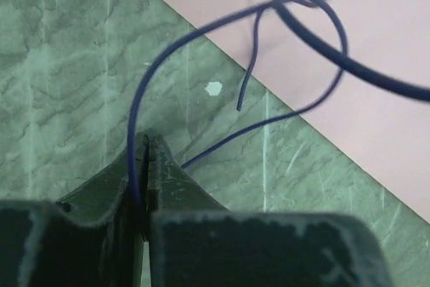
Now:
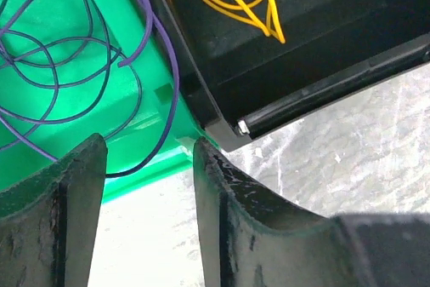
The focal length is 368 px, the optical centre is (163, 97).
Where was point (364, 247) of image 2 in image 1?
on the gripper
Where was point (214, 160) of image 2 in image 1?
on the gripper
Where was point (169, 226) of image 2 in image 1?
out of view
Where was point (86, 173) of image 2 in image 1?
on the gripper
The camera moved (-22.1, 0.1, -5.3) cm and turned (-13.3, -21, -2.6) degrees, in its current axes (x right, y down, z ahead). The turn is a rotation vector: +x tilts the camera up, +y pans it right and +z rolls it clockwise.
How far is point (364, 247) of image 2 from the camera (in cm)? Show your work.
In image 1: it moves with the camera, so can't triangulate
Depth by eye ≈ 3.2 cm
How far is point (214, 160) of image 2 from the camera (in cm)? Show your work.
In image 1: it moves with the camera, so can't triangulate
Depth by eye ≈ 11.0 cm
